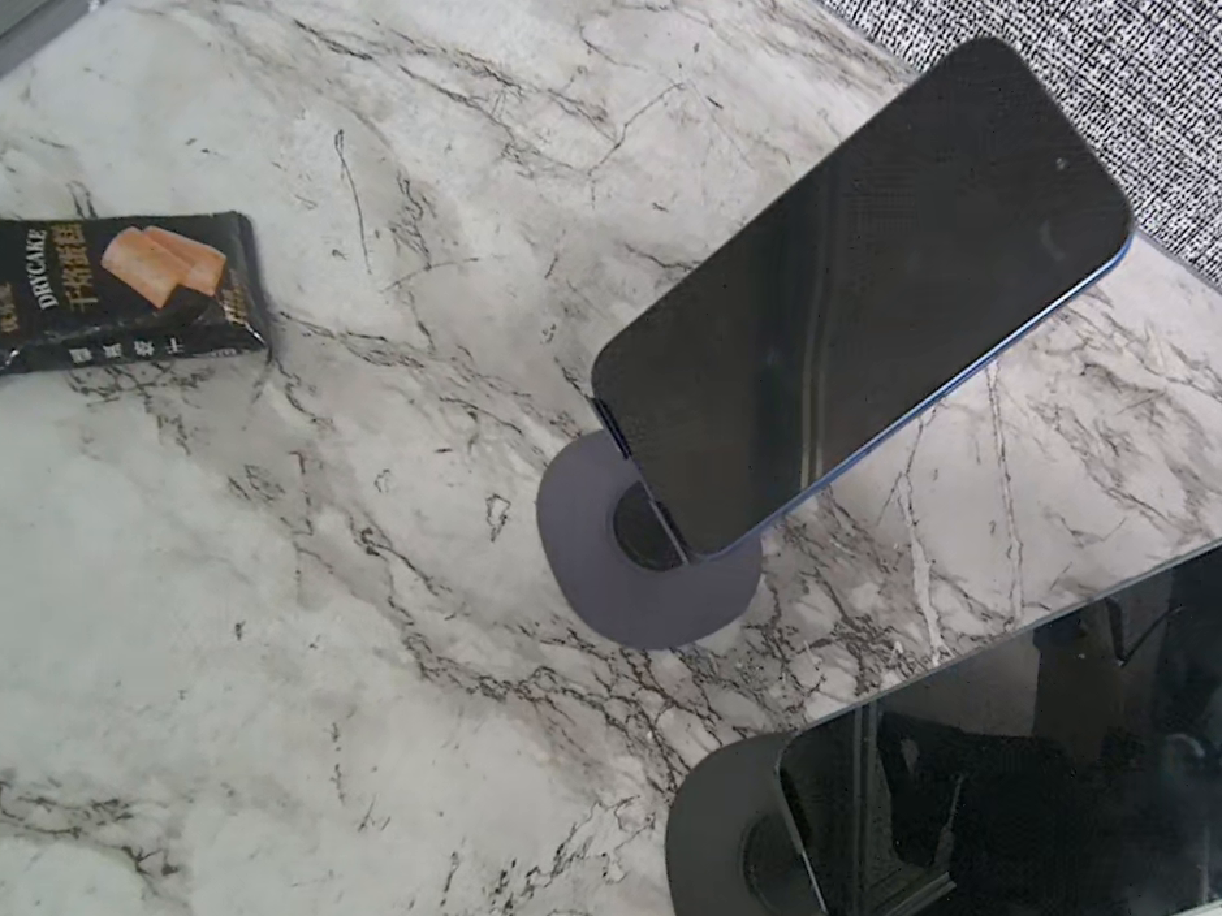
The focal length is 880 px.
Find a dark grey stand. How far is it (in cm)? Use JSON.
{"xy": [746, 906], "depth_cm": 28.1}
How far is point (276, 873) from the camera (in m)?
0.238
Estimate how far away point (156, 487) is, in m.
0.260
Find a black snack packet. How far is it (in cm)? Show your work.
Position in the image: (86, 293)
Opposite edges: (100, 219), (119, 362)
Apparent size = sqrt((119 - 100)**2 + (362 - 219)**2) = 144 px
Physical size ~ 4.2 cm
Distance from the camera = focal length * physical size / apparent size = 880 * 4.2 / 144 = 25.7 cm
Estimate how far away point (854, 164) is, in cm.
23.8
